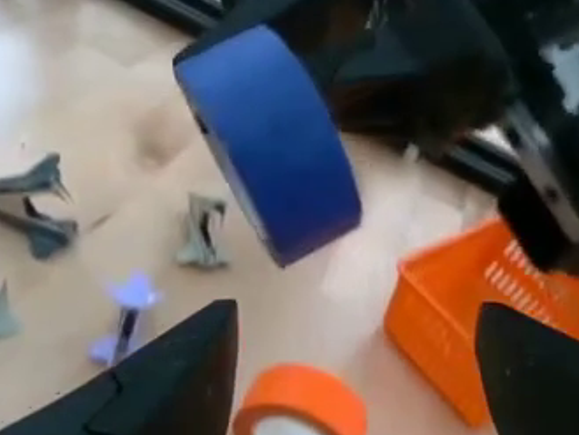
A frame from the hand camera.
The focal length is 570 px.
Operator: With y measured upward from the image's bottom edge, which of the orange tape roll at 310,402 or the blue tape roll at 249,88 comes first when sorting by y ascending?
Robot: The orange tape roll
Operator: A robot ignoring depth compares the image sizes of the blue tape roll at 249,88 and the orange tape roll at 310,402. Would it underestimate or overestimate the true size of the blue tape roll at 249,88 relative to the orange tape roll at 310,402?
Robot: Overestimate
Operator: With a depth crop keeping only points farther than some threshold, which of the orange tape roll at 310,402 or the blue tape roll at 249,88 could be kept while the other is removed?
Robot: The orange tape roll
